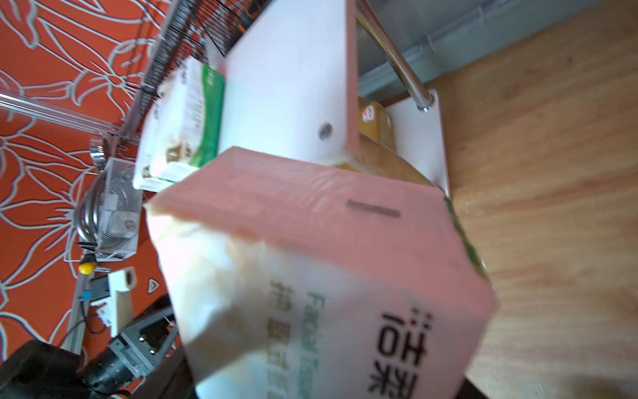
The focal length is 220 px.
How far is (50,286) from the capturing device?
1.914ft

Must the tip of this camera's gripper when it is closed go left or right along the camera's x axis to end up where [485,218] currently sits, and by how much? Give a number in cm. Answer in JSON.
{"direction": "right", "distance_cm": 28.9}

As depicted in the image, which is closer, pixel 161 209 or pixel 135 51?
pixel 161 209

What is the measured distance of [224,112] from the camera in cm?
29.7

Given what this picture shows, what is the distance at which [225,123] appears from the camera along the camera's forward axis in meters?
0.289

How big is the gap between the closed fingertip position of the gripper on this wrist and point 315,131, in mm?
123

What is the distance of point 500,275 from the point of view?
13.69 inches

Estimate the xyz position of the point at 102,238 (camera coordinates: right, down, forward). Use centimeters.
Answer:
(-52.9, 10.4, 56.2)

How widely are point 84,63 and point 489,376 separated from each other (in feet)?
3.368

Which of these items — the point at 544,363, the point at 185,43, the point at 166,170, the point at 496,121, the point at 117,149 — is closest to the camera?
the point at 166,170

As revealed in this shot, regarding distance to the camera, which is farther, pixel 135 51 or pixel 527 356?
pixel 135 51

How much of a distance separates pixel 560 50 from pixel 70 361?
2.753 feet

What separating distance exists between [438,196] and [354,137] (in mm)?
90

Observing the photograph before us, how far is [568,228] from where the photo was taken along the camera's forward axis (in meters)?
0.309

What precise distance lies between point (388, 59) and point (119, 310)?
512 millimetres

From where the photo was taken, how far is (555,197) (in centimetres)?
32.1

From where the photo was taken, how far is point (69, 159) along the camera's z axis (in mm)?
669

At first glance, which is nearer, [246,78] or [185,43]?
[246,78]

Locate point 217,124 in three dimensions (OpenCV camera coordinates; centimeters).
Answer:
(-12.4, -8.5, 29.2)

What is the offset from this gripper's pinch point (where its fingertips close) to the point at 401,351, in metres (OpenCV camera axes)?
(0.019, -0.019, -0.047)

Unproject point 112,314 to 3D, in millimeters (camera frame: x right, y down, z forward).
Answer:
(-281, 157, 313)

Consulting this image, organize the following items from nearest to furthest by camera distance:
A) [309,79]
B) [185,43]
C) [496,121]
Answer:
[309,79] → [496,121] → [185,43]

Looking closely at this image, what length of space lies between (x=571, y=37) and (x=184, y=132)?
56.8cm

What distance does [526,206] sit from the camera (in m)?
0.340

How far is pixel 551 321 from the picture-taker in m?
0.305

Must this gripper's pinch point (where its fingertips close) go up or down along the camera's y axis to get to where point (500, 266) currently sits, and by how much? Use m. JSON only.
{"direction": "down", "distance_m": 0.055}

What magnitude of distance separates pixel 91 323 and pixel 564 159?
108.4 cm
